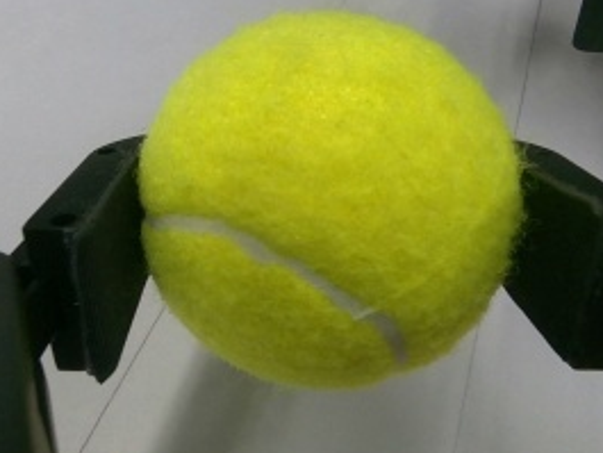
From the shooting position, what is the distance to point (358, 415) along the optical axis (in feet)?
0.458

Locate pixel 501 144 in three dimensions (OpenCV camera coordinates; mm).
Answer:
(27, -11, 67)

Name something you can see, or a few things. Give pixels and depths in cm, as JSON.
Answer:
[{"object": "ball", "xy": [328, 196], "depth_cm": 5.5}]

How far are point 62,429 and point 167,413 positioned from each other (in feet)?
0.086

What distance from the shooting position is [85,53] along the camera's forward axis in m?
0.195

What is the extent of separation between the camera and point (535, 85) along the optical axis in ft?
0.754

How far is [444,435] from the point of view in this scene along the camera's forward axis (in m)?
0.141

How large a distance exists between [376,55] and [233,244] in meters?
0.029

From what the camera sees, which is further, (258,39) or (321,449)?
(321,449)

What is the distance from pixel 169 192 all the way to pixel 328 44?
0.090ft

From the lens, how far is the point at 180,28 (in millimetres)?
212

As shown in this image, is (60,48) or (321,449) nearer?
(321,449)

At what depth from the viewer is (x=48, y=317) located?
2.42 inches

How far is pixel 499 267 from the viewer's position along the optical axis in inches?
2.61

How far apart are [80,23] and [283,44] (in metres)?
0.179

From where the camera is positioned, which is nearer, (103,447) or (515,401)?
(103,447)

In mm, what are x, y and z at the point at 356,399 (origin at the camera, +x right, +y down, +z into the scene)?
(15, 49, 142)

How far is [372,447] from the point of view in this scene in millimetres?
136
